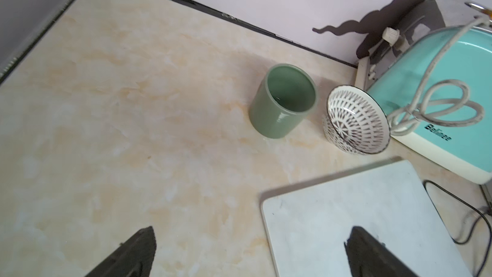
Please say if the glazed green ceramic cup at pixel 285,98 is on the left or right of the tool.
Right

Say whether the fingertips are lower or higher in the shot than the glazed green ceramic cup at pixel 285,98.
Lower

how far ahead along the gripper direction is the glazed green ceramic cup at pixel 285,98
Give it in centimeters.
25.0 cm

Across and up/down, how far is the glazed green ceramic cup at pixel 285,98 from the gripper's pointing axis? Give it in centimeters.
6.2 cm right, 2.3 cm down

